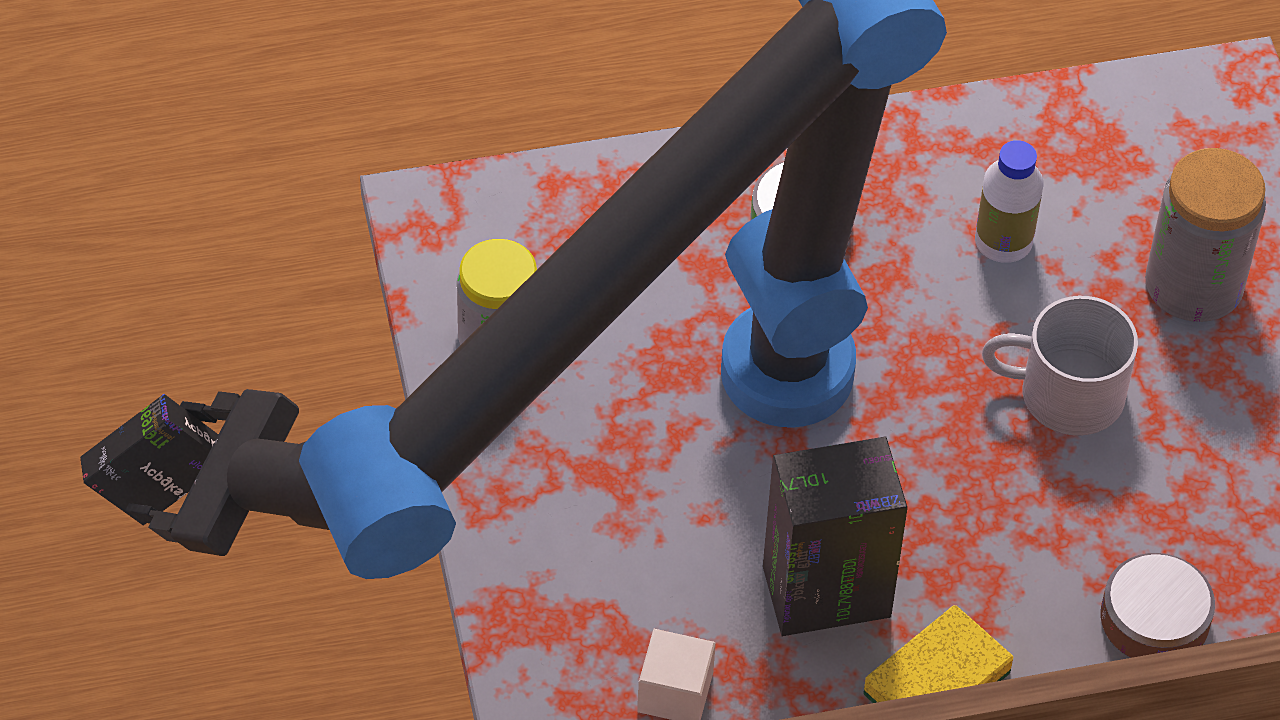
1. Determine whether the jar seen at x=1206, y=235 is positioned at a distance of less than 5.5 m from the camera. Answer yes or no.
yes
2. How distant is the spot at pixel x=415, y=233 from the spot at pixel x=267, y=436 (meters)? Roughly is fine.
0.4 m
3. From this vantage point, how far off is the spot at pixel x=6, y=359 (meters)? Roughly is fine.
4.0 m
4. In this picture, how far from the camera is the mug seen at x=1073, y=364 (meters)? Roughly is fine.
3.1 m
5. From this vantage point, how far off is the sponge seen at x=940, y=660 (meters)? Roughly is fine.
2.9 m
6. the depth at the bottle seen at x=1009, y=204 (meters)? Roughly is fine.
3.1 m
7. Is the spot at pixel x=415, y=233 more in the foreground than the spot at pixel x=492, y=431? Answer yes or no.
no
